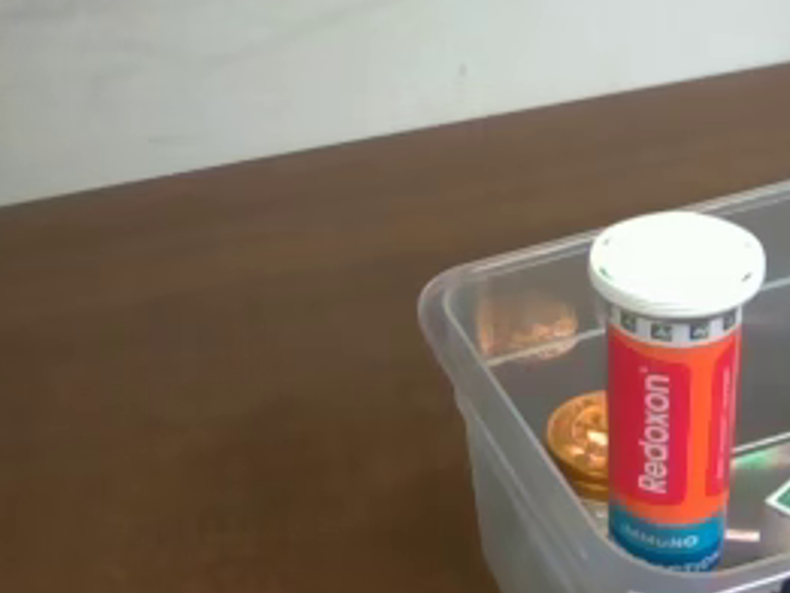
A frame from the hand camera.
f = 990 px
Could you tell me whether the white cap at [673, 261] would fit into a gap 2 centimetres wide? Answer yes or no.
Answer: no
How far is the white cap at [673, 261] from me, looking through this camera?
Answer: around 20.6 centimetres
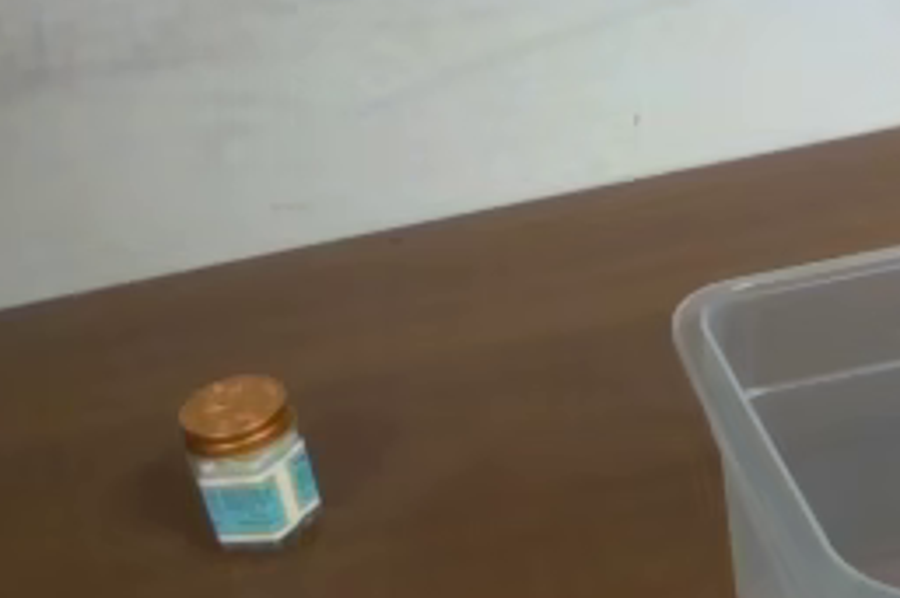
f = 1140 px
Could you tell me whether the small gold-lidded jar at [243, 431] would fit into a gap 5 centimetres wide? Answer yes or no.
Answer: yes
How far is the small gold-lidded jar at [243, 431] from me, looking through this camera?
Answer: around 38.8 centimetres
